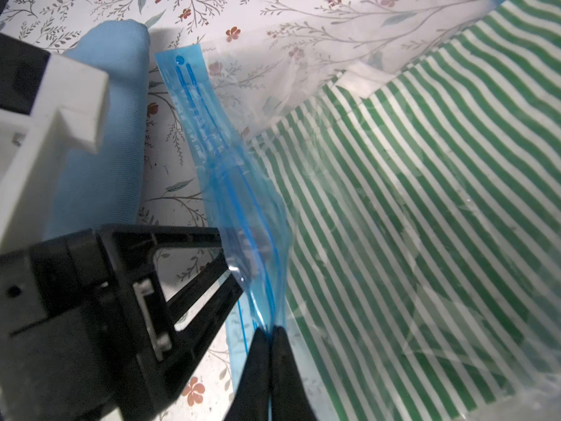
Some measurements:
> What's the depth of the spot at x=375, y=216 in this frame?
16.0 centimetres
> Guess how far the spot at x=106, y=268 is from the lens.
9.0 centimetres
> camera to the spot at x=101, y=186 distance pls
17.0 centimetres
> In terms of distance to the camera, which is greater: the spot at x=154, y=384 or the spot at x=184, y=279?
the spot at x=184, y=279
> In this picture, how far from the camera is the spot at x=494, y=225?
14.3 centimetres
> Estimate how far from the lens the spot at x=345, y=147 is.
17.7 centimetres
